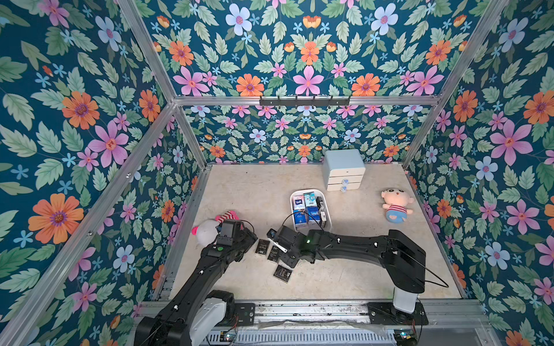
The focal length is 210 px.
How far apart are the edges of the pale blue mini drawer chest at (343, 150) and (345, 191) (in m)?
0.210
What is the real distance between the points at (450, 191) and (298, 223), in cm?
68.0
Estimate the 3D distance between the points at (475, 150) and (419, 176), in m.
0.357
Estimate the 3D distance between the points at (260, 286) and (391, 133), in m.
0.962
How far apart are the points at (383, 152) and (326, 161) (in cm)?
40.4
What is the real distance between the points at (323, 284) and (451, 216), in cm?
63.4
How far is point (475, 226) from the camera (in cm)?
80.1
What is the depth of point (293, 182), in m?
1.149
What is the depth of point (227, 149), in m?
1.189
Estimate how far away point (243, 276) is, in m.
0.845
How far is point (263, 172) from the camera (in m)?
1.194
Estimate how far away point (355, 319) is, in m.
0.747
